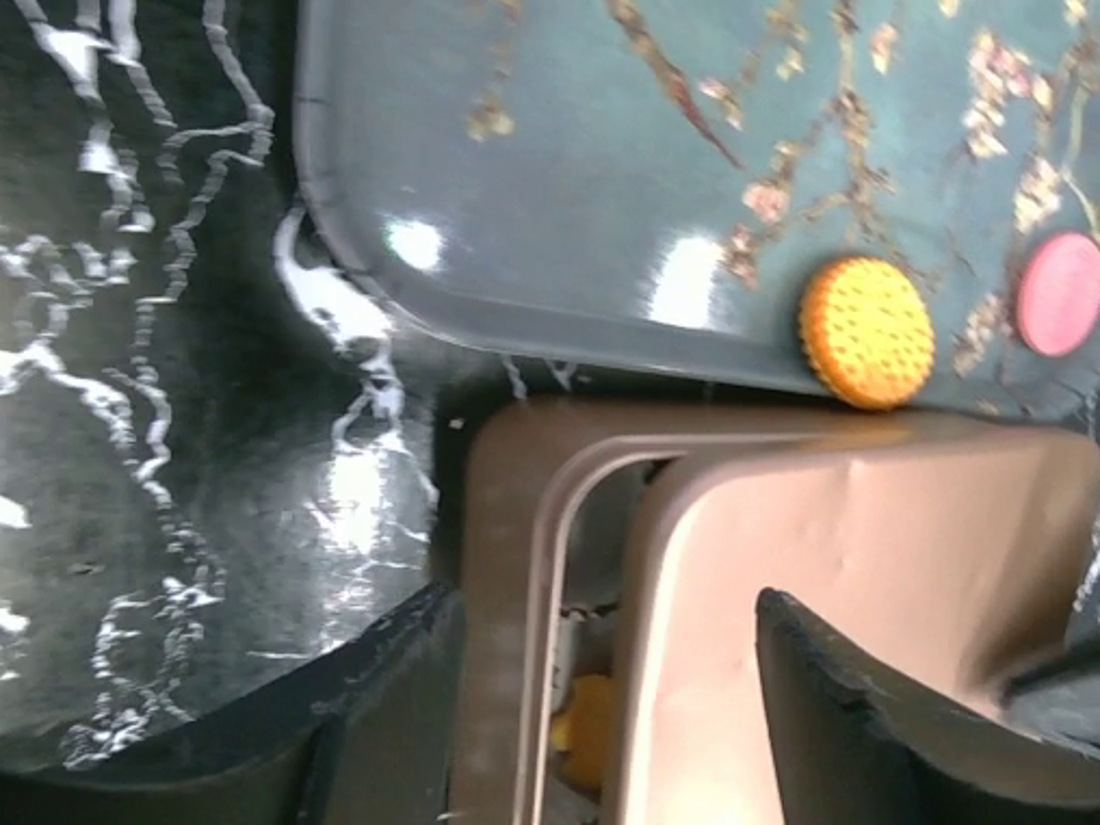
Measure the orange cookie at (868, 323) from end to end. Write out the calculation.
Real size ≈ 4.7 cm
Edge pixels: (868, 258), (868, 408)
Size in the image = 408 - 258 = 150 px
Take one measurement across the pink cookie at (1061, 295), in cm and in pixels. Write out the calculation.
Real size ≈ 4.5 cm
Edge pixels: (1049, 356), (1073, 235)
Size in the image = √((1073 - 1049)² + (356 - 235)²) = 123 px
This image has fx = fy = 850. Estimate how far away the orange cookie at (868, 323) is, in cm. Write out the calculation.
Depth = focal length · real size / size in the image = 850 · 4.7 / 150 = 26.6 cm
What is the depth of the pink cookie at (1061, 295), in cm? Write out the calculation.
Depth = focal length · real size / size in the image = 850 · 4.5 / 123 = 31.1 cm
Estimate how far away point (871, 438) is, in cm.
22.9
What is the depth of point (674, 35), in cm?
22.0
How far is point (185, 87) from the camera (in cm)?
17.9
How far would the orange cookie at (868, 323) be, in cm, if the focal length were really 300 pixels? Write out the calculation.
Depth = focal length · real size / size in the image = 300 · 4.7 / 150 = 9.4 cm
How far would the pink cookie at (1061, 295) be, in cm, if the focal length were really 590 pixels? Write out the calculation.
Depth = focal length · real size / size in the image = 590 · 4.5 / 123 = 21.6 cm
